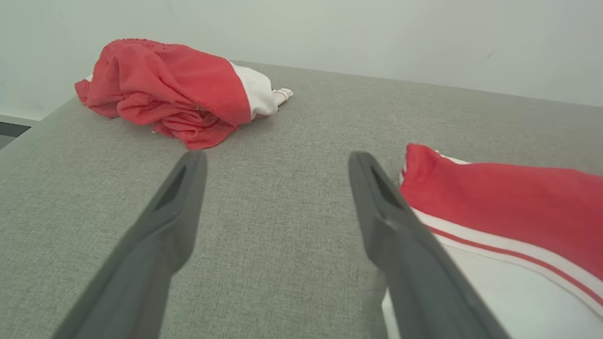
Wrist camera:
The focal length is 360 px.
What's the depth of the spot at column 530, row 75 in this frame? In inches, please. 25.4 in
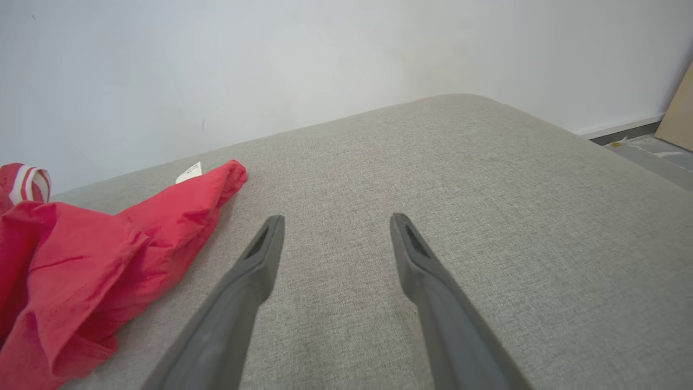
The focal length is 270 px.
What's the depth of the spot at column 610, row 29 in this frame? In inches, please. 22.0 in
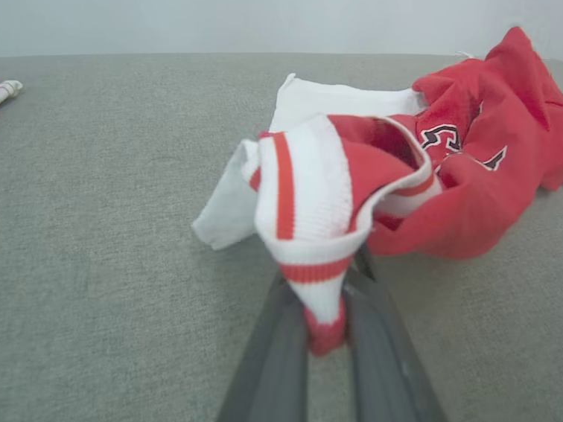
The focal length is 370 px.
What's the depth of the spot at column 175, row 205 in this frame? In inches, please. 8.8 in
